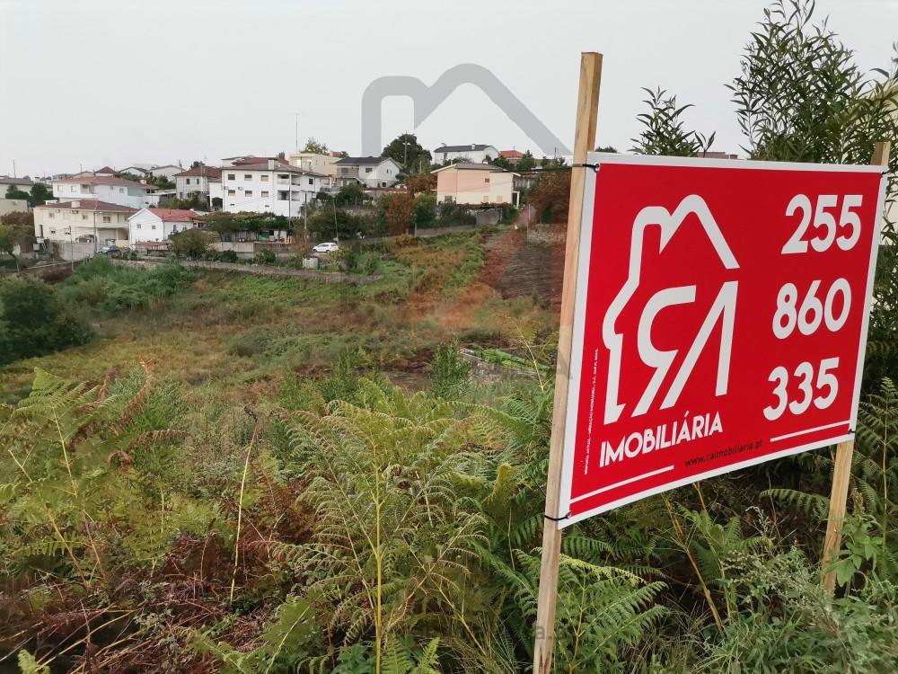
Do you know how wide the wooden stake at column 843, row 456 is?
about 5 cm
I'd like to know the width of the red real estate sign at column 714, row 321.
about 134 cm
